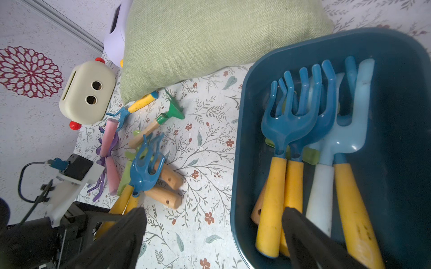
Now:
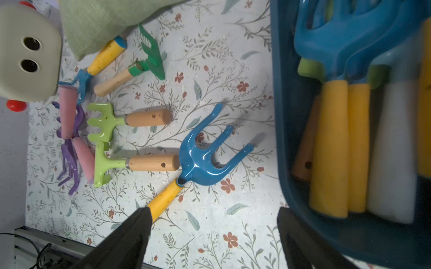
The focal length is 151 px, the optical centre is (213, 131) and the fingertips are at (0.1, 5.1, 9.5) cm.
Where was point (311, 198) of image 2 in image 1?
[256, 239]
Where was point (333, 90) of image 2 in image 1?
[275, 163]
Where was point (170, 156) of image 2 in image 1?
[174, 195]
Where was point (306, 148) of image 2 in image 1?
[261, 199]
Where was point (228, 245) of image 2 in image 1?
out of view
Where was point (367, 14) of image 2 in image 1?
[300, 117]
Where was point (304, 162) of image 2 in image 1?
[257, 209]
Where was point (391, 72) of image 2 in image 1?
[320, 156]
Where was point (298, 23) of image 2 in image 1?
[266, 109]
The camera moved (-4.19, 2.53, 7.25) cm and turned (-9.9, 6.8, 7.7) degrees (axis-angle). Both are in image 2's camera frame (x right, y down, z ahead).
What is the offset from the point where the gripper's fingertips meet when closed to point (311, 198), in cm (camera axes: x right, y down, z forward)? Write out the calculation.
Same point in image 1: (256, 239)
Lens distortion: small
With the camera's turn undone = (256, 239) rotated by (9.9, -6.8, -7.7) degrees = (245, 197)
Disparity in x = 245 − 311 = -66 px
Pixels from centre = 245 − 213 = 32 px
Depth = (focal length × move right − pixels from centre × move ahead) ÷ disparity = (151 × (-4.19) − 32 × 7.25) ÷ (-66) = (-632.69 − 232) ÷ (-66) = -864.69 ÷ (-66) = 13.1 cm
Right of the camera ≈ 8.5 cm
Down from the camera ≈ 5.4 cm
From the fingertips = (right, down, depth) − fingertips = (8.5, 5.4, 13.1) − (0.1, 5.1, 9.5) = (8.4, 0.3, 3.6) cm
If I closed now, would that point be between the fingertips? no
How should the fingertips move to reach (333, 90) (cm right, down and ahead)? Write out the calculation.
Same point in image 1: (275, 163)
Lens distortion: small
With the camera's turn undone = (275, 163) rotated by (9.9, -6.8, -7.7) degrees = (256, 129)
Disparity in x = 256 − 333 = -77 px
Pixels from centre = 256 − 213 = 43 px
Depth = (focal length × move right − pixels from centre × move ahead) ÷ disparity = (151 × (-4.19) − 43 × 7.25) ÷ (-77) = (-632.69 − 311.75) ÷ (-77) = -944.44 ÷ (-77) = 12.3 cm
Right of the camera = (x − centre x) × depth ÷ focal length = (333 − 213) × 12.3 ÷ 151 = 9.8 cm
Down from the camera = (y − centre y) × depth ÷ focal length = (90 − 131) × 12.3 ÷ 151 = -3.3 cm
From the fingertips = (right, down, depth) − fingertips = (9.8, -3.3, 12.3) − (0.1, 5.1, 9.5) = (9.7, -8.4, 2.8) cm
If I closed now, would that point be between the fingertips? no
